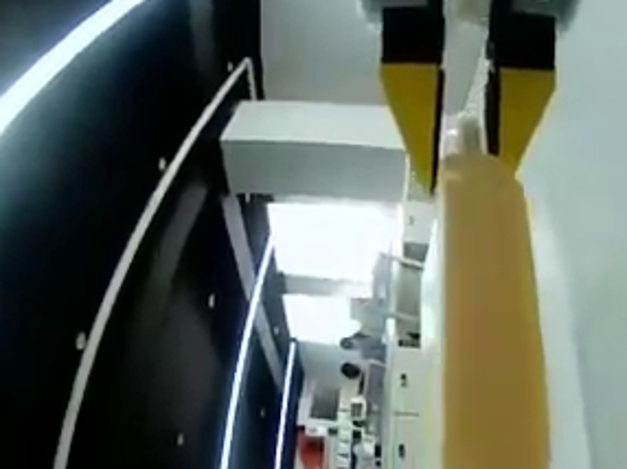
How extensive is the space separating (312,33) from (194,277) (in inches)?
119.96

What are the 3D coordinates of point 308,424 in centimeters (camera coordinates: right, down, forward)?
(-15.7, 250.3, 589.1)

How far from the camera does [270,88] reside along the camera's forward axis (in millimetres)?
5881

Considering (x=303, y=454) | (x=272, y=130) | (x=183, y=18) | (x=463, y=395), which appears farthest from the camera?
(x=303, y=454)

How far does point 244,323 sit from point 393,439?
13.244 ft

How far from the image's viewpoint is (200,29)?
4.150 meters

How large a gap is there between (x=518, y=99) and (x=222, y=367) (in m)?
5.598

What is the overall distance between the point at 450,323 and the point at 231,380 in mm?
5849

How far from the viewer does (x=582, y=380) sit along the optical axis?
239mm

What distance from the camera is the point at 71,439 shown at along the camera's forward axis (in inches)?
98.08

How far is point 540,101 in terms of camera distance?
0.496 ft

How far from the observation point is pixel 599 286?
235mm

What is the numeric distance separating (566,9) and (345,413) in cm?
583.3

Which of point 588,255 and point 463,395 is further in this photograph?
point 588,255

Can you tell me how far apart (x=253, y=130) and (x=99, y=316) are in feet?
8.769

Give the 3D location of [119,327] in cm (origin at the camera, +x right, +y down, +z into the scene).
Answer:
(-154.2, 61.2, 333.3)

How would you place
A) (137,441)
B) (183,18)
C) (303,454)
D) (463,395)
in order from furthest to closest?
(303,454), (183,18), (137,441), (463,395)

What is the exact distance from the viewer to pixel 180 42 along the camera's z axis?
3843 mm

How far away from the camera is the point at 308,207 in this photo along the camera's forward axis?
5.983 m

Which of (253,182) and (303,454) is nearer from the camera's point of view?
(253,182)

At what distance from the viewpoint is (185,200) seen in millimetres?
4432

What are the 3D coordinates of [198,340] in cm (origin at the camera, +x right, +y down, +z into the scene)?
(-126.4, 104.9, 476.4)
